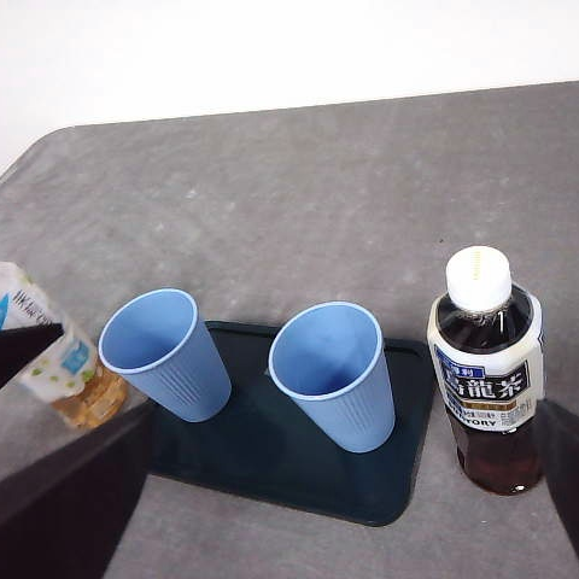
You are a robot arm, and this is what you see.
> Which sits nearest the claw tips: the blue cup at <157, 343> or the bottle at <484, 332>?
The bottle
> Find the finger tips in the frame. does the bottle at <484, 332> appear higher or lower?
Higher
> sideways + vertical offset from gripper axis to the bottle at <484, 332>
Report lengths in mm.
Right 69 mm, down 47 mm
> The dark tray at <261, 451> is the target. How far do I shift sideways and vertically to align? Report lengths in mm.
Left 70 mm, down 219 mm
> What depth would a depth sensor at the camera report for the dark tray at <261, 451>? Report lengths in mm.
Around 453 mm
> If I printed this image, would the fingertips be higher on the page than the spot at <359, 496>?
Yes
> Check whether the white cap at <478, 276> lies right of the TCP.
Yes
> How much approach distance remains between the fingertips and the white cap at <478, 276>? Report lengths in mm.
Around 142 mm
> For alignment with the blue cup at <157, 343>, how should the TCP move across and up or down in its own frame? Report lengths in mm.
Left 164 mm, down 146 mm
